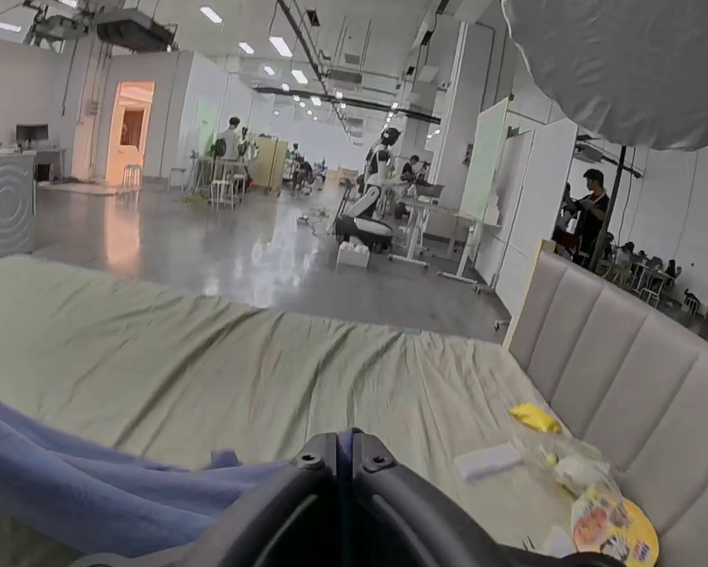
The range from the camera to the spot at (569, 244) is 3.2 meters.
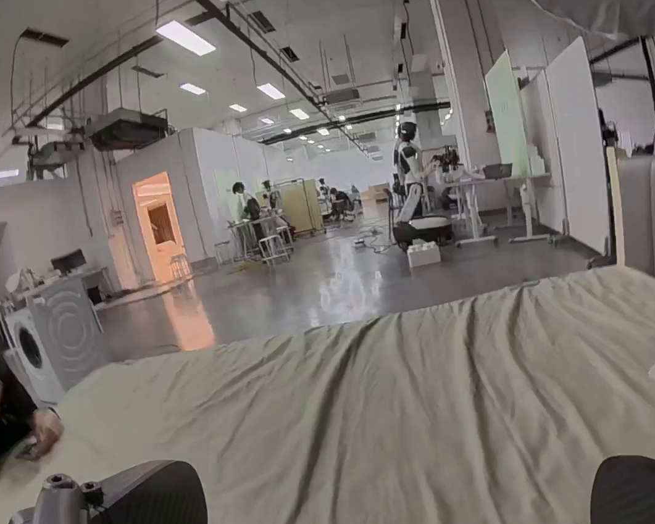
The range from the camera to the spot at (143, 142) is 6.7 meters.
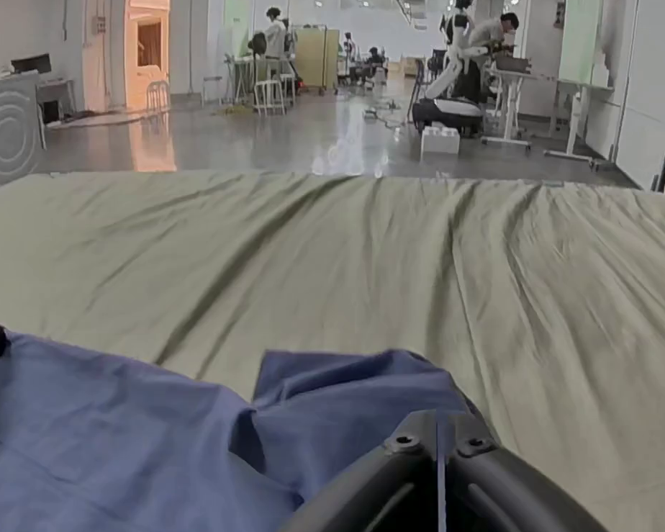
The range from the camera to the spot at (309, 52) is 6.2 meters.
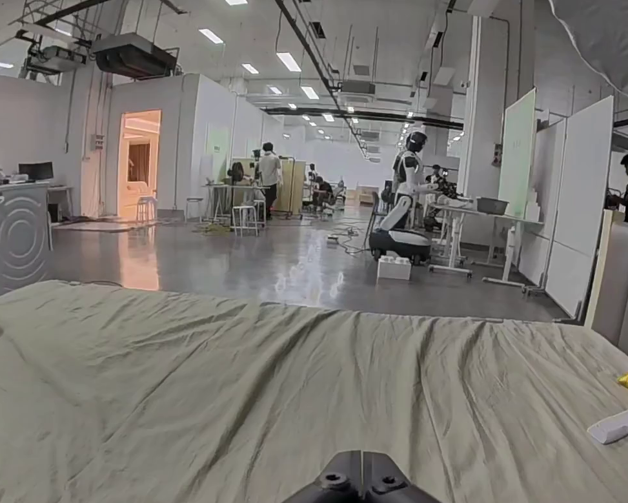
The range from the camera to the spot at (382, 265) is 3.4 meters.
